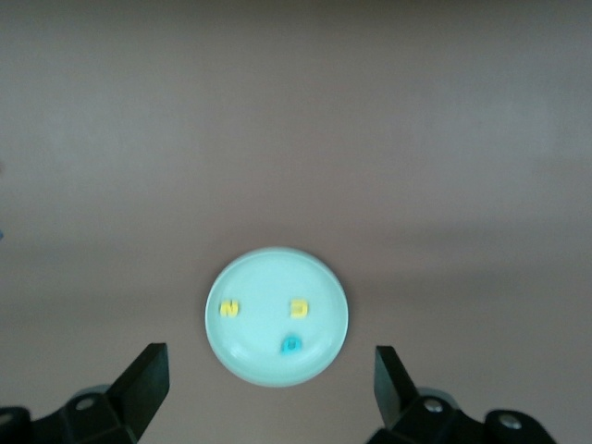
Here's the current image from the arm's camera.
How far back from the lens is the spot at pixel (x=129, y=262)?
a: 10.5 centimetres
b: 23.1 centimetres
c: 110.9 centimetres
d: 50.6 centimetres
d
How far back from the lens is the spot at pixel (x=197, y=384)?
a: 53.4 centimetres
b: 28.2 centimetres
a
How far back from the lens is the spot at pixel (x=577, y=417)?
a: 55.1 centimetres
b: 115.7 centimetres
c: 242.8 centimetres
a
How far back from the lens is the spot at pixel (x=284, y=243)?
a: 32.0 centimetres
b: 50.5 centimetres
b
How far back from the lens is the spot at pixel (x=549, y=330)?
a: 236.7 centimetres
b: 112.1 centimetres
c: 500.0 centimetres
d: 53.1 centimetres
d
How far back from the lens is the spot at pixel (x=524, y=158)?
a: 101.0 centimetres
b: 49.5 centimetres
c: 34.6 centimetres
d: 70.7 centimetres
b
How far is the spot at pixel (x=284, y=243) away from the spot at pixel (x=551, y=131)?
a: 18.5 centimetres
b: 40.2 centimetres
b
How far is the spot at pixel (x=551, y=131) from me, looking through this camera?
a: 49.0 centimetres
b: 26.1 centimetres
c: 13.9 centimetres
a
